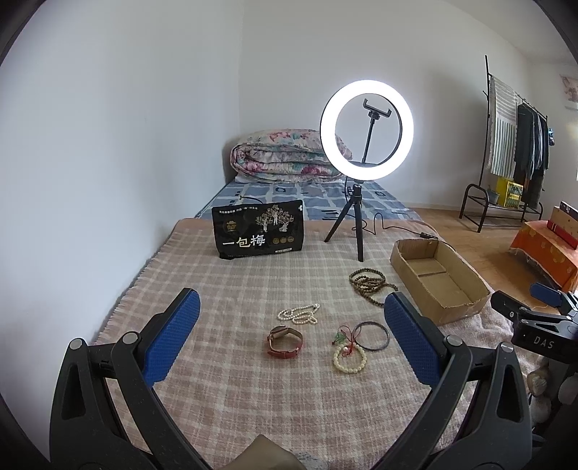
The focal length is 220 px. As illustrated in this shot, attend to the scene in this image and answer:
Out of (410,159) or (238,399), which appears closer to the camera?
(238,399)

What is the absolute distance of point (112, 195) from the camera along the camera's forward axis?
38.2 centimetres

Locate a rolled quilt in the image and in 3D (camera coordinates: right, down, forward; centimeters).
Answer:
(285, 155), at (-2.2, -43.5, 129.1)

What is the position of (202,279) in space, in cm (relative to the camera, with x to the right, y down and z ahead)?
(-20.5, 12.0, 48.6)

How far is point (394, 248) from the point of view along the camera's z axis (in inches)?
20.67

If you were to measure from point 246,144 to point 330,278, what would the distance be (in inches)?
39.24

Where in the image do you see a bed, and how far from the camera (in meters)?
(253, 380), 0.278 meters

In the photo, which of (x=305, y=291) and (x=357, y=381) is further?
(x=305, y=291)

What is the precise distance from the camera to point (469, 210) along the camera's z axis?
184.0cm

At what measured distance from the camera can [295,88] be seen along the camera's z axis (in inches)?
59.45

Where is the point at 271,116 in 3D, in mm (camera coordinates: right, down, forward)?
(-141, -881, 1612)

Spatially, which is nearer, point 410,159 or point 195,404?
point 195,404

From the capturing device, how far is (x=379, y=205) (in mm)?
1040

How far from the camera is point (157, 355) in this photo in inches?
2.47

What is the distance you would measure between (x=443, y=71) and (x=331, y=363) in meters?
2.421

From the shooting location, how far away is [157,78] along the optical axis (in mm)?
466

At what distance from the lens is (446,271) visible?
0.493 m

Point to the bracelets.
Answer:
(349, 358)

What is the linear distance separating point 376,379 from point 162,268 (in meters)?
0.543

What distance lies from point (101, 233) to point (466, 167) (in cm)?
272.1
